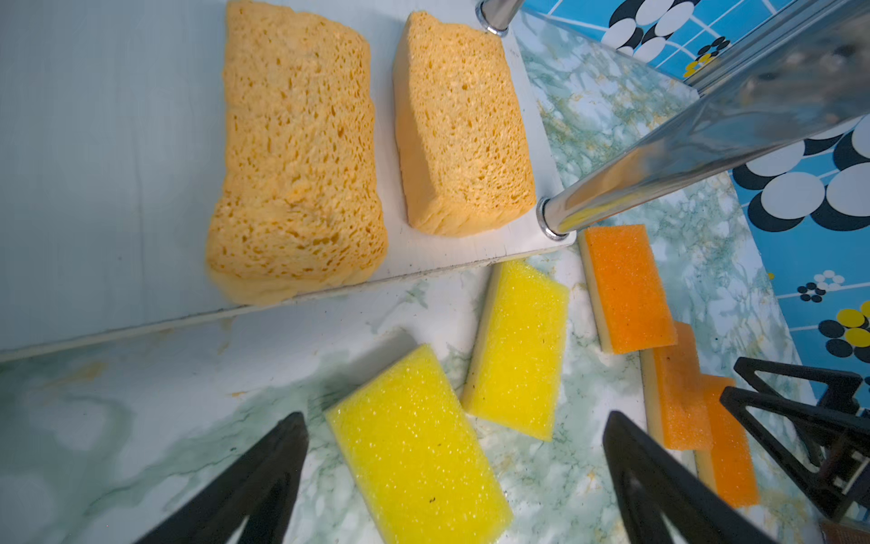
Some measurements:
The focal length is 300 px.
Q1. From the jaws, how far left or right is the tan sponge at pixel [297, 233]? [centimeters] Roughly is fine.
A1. left 6

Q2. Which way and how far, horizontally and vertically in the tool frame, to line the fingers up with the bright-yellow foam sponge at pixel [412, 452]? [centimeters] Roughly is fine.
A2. left 2, down 9

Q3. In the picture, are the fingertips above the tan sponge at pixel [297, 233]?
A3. no

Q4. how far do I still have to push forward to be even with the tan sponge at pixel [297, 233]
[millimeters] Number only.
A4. 40

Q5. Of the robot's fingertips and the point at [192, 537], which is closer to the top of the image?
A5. the robot's fingertips

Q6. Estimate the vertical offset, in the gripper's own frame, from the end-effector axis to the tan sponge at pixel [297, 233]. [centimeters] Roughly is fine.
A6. up 4

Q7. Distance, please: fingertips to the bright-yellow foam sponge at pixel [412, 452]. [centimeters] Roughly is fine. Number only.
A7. 10

